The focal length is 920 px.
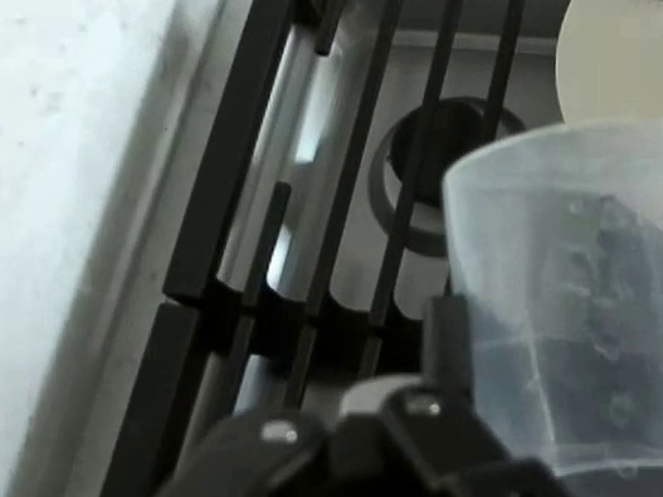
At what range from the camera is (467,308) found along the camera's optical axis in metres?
0.154

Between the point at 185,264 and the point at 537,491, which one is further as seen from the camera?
the point at 185,264

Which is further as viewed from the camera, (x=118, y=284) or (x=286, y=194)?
(x=118, y=284)

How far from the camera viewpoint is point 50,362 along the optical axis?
520 mm

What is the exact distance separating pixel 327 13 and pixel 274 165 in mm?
93

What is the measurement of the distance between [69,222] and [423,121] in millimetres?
197

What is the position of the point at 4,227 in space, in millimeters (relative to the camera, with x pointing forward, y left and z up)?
(477, 158, 10)

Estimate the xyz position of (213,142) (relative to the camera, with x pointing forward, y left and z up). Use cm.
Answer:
(52.3, 6.4, 5.9)

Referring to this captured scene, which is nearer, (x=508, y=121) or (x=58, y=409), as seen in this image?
(x=508, y=121)

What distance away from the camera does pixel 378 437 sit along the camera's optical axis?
0.402 feet

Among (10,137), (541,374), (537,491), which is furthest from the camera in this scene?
(10,137)

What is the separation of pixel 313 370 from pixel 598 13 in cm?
22.9

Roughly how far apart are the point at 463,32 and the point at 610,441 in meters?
0.391

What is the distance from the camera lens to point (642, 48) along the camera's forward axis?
43.4cm

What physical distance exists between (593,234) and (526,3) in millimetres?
379

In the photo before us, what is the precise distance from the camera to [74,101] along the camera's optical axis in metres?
0.509

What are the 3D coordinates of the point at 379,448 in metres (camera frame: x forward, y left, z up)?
(0.122, -0.006, -0.026)

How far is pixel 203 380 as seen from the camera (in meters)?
0.491

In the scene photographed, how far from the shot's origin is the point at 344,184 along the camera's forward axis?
486 millimetres

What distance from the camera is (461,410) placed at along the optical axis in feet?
0.398

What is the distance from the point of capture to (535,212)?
149 millimetres

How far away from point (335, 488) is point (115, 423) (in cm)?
44.6

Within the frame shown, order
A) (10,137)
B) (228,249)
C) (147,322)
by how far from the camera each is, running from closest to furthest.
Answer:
(10,137) < (228,249) < (147,322)
